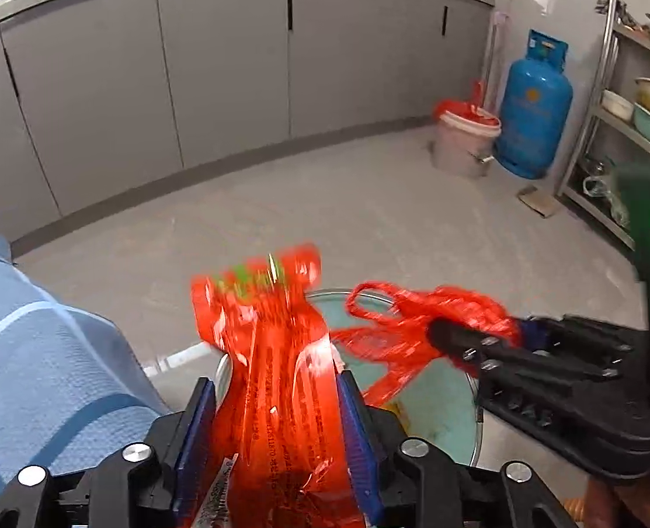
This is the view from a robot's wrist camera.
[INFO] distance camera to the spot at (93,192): 36.9 inches
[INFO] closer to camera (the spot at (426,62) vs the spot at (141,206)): the spot at (141,206)
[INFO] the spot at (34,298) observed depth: 7.6 inches
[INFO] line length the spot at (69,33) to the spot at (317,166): 38.0 inches
